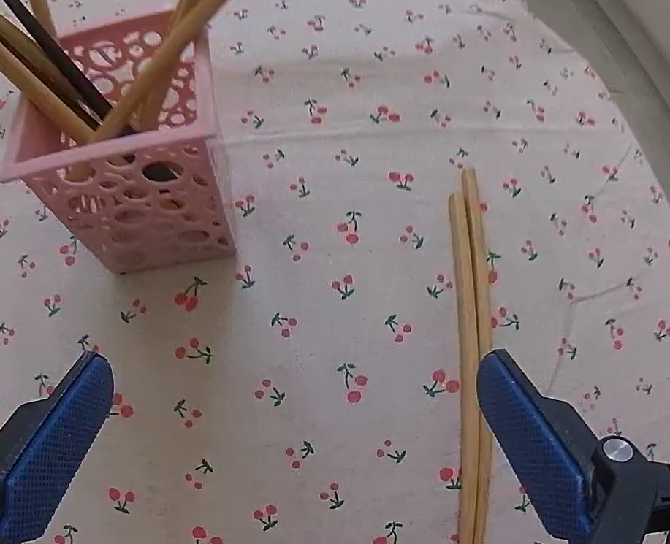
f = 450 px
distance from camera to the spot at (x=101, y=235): 17.2 centimetres.
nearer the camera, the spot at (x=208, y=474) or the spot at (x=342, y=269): The spot at (x=208, y=474).
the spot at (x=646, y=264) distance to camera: 23.4 centimetres.
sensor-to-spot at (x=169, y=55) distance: 13.9 centimetres.
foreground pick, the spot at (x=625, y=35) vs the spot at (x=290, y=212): The spot at (x=290, y=212).
